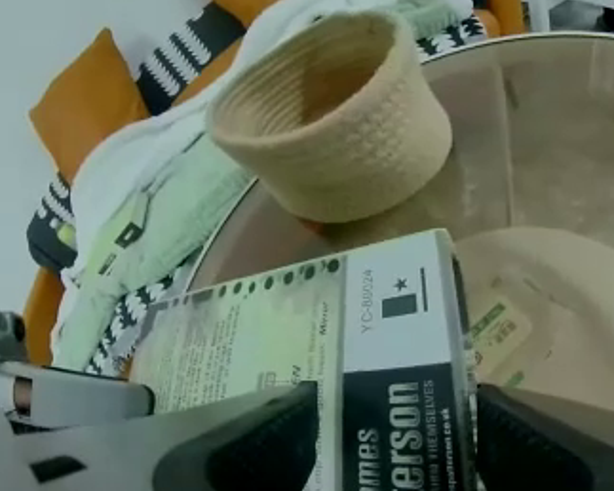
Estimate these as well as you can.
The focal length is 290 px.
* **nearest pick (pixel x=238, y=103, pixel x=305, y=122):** Pixel x=238, y=103.
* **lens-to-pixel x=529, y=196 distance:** 267 millimetres.
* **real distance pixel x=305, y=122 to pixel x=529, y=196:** 276 millimetres.
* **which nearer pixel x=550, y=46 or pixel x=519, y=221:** Pixel x=550, y=46.
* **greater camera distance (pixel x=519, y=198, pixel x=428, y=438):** Pixel x=519, y=198.
